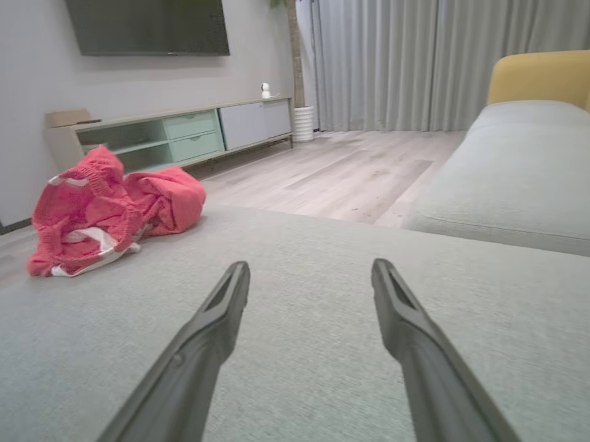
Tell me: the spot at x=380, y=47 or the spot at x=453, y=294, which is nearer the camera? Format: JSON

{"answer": "spot at x=453, y=294"}

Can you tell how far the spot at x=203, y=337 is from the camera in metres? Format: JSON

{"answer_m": 0.08}

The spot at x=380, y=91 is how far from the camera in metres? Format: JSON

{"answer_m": 3.64}

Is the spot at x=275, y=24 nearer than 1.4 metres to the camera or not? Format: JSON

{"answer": false}

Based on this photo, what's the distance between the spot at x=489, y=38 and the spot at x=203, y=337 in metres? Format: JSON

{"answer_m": 3.84}

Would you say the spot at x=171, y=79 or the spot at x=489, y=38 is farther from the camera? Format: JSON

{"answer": "spot at x=489, y=38"}

